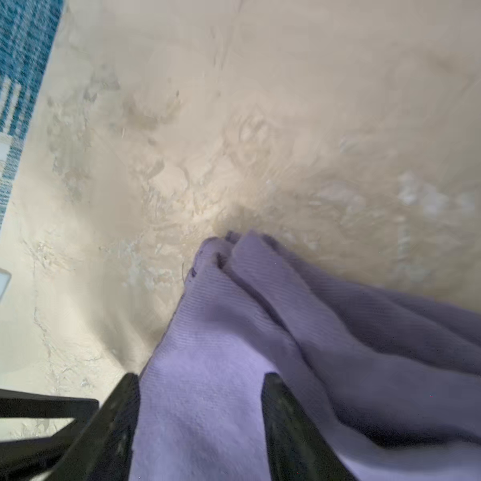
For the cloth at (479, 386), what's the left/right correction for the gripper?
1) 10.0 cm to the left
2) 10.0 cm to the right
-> 2
